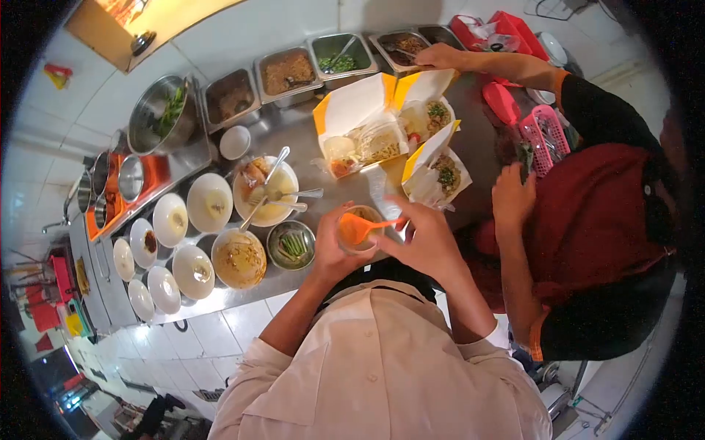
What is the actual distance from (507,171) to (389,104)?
12.09 inches

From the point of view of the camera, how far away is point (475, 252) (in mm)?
571

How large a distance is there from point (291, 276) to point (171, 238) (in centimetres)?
40.7

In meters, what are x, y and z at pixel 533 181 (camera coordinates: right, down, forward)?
(0.356, -0.076, 0.322)

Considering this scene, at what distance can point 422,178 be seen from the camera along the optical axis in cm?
54.3

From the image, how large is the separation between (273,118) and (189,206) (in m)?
0.371

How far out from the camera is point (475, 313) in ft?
0.955

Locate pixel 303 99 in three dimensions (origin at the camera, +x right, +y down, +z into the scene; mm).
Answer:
(-127, -347, 567)

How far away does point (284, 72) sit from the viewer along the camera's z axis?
521mm

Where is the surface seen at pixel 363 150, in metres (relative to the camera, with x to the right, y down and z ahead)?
(0.039, -0.179, 0.553)

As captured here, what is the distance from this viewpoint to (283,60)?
1.666ft

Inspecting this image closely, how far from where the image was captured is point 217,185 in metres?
0.552

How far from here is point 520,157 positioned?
52.8cm

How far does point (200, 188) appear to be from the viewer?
0.548m

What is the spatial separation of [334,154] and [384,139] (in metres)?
0.133

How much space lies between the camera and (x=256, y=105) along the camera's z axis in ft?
1.546
